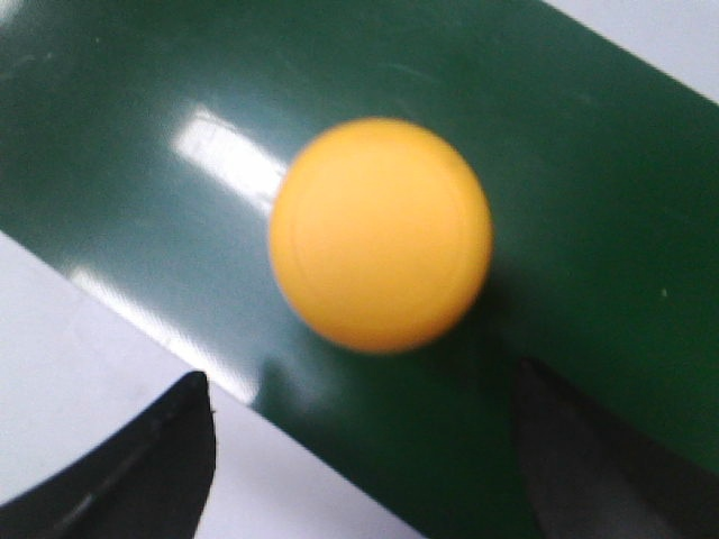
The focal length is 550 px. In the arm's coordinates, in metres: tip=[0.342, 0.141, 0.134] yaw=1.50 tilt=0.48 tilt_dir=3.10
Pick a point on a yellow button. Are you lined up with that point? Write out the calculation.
Yellow button: at (380, 224)
Where the gripper would land: (371, 384)
Gap right in the picture ≈ 0.003 m
Gap up in the picture ≈ 0.034 m
Picture right, in the arm's axes = (cos(yaw), sin(yaw)) = (cos(1.50), sin(1.50)) = (0.071, 0.997)
Picture up, in the arm's axes = (-sin(yaw), cos(yaw)) = (-0.997, 0.071)
Move = gap right · picture right + gap up · picture up = 0.003 · (0.071, 0.997) + 0.034 · (-0.997, 0.071) = (-0.034, 0.005) m
Target = tip + move = (0.342, 0.141) + (-0.034, 0.005) = (0.308, 0.146) m
Distance to move = √((-0.034)² + 0.005²) = 0.034 m
Lined up (within 0.02 m)? 0.034 ≥ 0.02, so no
